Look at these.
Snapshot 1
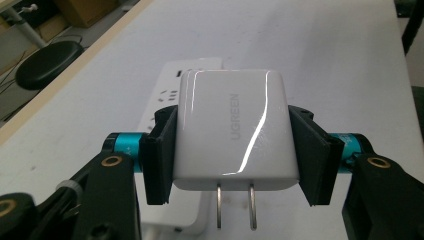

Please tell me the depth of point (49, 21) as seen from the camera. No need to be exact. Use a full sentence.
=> Point (49, 21) appears at a camera distance of 86 inches.
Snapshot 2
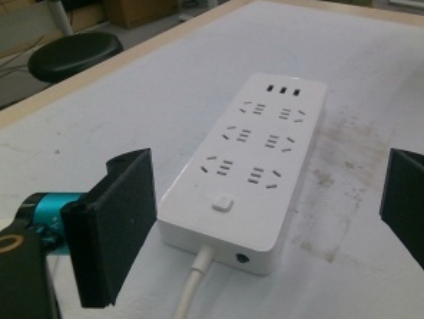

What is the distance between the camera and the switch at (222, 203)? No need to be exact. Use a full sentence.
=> The switch at (222, 203) appears at a camera distance of 8 inches.
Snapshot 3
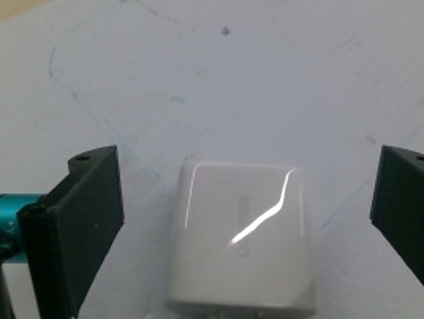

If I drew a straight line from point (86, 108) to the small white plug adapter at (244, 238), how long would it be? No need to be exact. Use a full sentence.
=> Point (86, 108) and the small white plug adapter at (244, 238) are 4 inches apart.
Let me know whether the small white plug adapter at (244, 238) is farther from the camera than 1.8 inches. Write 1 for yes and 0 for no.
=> 1
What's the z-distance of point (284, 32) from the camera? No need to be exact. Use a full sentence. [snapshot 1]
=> From where the picture was taken, point (284, 32) is about 14 inches away.
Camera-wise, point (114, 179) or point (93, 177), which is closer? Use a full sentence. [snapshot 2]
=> Between point (114, 179) and point (93, 177), the lens is nearest to point (114, 179).
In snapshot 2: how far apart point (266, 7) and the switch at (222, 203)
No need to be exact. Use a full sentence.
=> Measured in 3D, the distance from point (266, 7) to the switch at (222, 203) is 21 inches.
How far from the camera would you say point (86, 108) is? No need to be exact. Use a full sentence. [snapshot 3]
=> Seen from the camera, point (86, 108) lies at a depth of 7 inches.
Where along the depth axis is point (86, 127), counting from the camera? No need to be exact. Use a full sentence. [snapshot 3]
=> Point (86, 127) is at a depth of 6 inches.
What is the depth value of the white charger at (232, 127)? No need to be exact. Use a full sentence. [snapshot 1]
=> The distance between the lens and the white charger at (232, 127) is 4 inches.
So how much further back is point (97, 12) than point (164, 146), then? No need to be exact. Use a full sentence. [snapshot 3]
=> Behind point (164, 146), at a greater camera distance, sits point (97, 12), by 2 inches.
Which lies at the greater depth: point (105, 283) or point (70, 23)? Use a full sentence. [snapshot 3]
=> Of point (105, 283) and point (70, 23), the one farther from the camera is point (70, 23).
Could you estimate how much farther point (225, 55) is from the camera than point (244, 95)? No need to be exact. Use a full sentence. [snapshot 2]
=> The front-to-back separation from point (244, 95) back to point (225, 55) is 6 inches.
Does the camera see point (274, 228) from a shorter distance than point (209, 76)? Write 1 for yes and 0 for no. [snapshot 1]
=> 0
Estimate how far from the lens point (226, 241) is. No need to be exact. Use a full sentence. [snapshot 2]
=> The image puts point (226, 241) at a depth of 8 inches.
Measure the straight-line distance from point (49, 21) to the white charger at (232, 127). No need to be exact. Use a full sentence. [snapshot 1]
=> The vector from point (49, 21) to the white charger at (232, 127) has a length of 112 inches.
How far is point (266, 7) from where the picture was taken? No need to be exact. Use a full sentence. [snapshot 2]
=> The distance between the lens and point (266, 7) is 24 inches.
